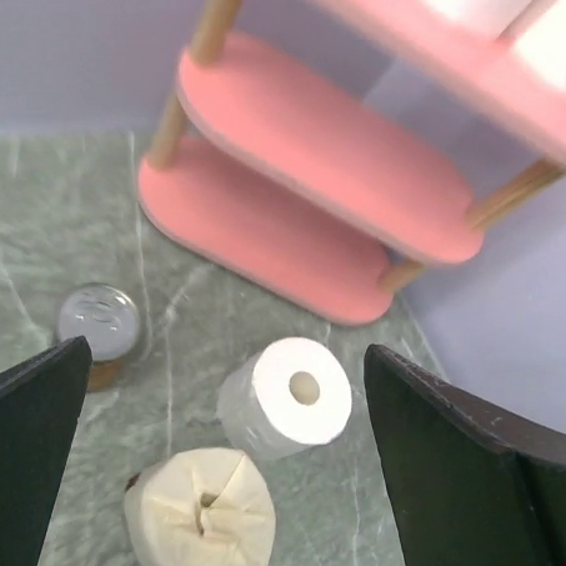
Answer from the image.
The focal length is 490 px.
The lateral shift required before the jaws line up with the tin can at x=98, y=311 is 5.0 inches left.
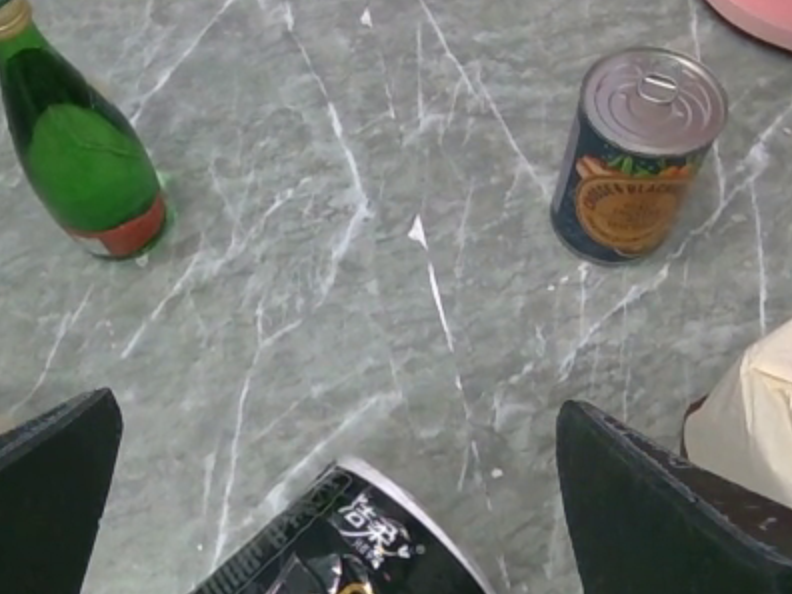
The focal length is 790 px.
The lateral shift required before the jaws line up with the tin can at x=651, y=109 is 5.9 inches right.
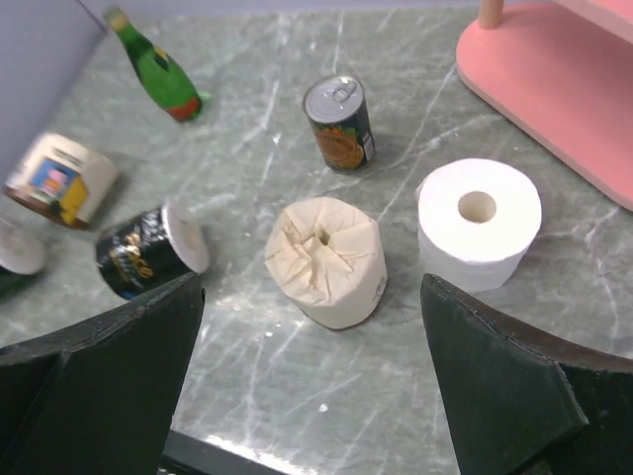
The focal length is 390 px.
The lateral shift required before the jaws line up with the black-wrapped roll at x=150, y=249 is 7.8 inches left.
